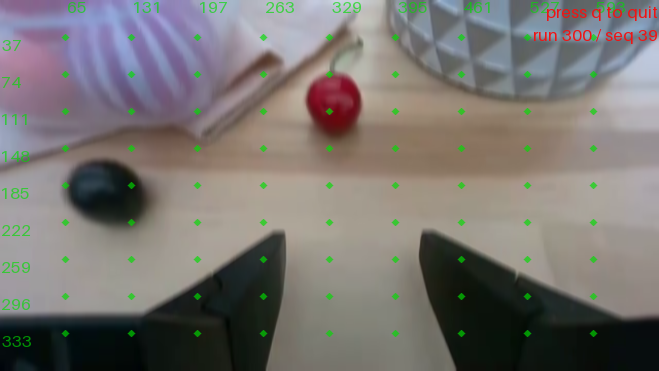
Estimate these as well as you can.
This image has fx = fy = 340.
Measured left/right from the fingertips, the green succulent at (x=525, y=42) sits 0.06 m right.
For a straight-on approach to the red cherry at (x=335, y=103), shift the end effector 0.01 m left and 0.04 m up.
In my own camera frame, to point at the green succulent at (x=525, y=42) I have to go up.
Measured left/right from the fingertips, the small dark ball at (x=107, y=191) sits 0.09 m left.
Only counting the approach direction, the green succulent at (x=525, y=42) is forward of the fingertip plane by 0.04 m.
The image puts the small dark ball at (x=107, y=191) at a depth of 0.12 m.
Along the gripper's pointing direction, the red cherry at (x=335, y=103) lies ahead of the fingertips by 0.04 m.
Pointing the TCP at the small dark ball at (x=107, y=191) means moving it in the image up.
